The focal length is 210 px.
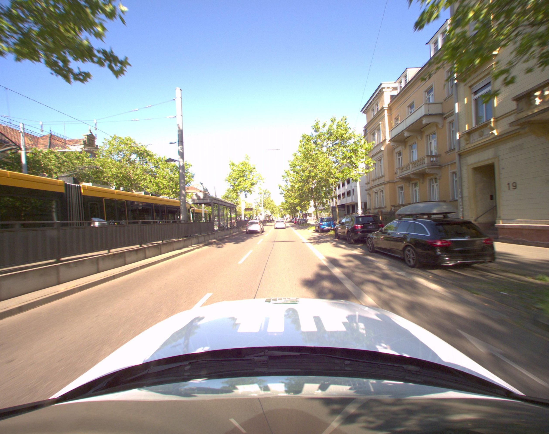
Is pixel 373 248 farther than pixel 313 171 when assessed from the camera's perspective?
No

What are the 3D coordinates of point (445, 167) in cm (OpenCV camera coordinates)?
(1406, -396, 1694)

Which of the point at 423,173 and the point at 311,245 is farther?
the point at 423,173

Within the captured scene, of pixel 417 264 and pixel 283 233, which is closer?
pixel 417 264

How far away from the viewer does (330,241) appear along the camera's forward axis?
13319 mm

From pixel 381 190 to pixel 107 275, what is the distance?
28.6 meters

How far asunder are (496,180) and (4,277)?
1596 cm

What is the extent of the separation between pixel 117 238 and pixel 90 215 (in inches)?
202

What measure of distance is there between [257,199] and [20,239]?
6743 cm

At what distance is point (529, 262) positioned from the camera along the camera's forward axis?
5.63 m

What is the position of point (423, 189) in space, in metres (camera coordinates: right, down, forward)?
(14.25, -2.54, 19.74)

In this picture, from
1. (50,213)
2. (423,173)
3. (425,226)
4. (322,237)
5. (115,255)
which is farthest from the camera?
(423,173)

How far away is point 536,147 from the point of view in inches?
301

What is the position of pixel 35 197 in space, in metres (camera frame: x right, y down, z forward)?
(-8.76, -0.71, 7.95)

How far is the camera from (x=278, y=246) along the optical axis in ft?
37.1

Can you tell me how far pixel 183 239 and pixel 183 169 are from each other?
13.0 feet

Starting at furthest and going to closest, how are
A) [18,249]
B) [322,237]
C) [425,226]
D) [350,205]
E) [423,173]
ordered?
[350,205]
[423,173]
[322,237]
[425,226]
[18,249]

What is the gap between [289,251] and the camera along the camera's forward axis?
9735mm

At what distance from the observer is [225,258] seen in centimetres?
821

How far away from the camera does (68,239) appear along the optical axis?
5.28m

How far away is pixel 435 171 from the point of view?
1741cm

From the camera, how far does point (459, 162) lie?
432 inches

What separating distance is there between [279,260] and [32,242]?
6219mm
